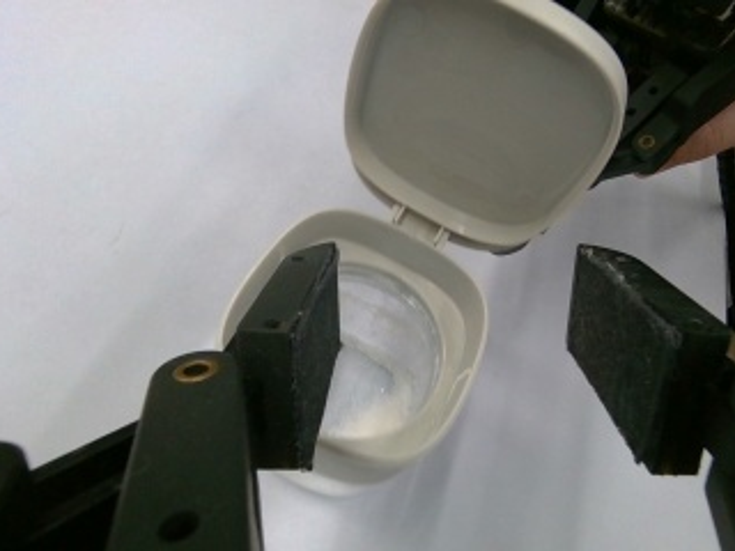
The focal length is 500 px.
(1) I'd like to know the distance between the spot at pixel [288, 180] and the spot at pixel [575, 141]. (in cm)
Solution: Approximately 19.0 cm
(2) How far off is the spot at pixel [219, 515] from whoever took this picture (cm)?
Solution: Approximately 5.1 cm
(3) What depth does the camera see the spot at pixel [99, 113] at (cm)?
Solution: Approximately 29.4 cm
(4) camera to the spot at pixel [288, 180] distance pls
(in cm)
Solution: Approximately 29.4 cm
